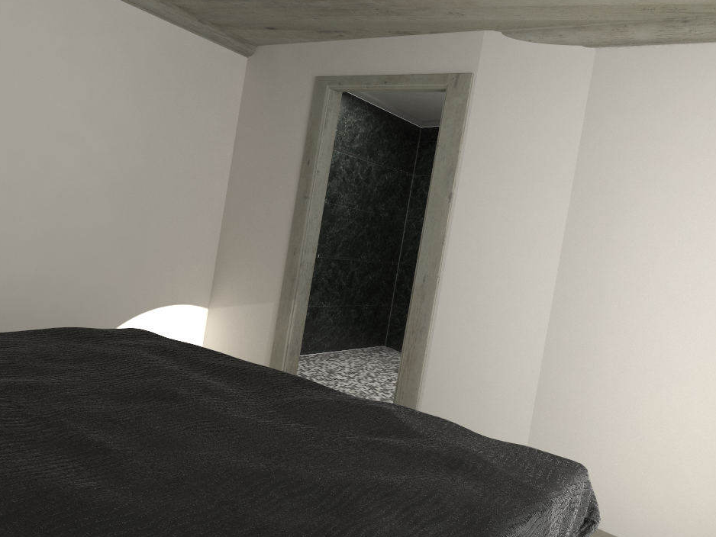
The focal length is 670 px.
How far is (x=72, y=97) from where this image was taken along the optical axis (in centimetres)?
469

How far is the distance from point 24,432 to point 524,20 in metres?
3.30

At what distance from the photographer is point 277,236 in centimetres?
541

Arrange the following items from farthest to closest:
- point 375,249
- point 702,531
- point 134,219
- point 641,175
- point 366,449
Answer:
point 375,249
point 134,219
point 641,175
point 702,531
point 366,449

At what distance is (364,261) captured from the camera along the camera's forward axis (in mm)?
7811

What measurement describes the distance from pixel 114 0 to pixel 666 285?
406 centimetres

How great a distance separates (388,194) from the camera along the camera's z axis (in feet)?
26.2

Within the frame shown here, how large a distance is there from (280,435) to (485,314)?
2326mm

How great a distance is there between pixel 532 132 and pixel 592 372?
148 centimetres

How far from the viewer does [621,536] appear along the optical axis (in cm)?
345

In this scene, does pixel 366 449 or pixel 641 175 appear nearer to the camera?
pixel 366 449

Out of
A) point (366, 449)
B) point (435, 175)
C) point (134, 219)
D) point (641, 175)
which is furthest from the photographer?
point (134, 219)

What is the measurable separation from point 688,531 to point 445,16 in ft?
10.6

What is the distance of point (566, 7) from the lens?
3492 millimetres

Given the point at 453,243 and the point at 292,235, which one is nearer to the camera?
the point at 453,243

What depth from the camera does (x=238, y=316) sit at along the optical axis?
5682 millimetres

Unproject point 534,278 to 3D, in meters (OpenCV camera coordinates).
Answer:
(1.06, 0.06, 3.90)

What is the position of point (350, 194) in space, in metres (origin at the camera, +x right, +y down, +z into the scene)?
(-0.07, -0.81, 7.37)

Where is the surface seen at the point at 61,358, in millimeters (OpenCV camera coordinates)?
(-1038, 320, 2529)

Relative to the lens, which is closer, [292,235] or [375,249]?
[292,235]

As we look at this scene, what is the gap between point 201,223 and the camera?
575 centimetres

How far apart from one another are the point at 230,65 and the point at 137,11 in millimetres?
923

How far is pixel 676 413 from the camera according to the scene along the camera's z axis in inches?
129
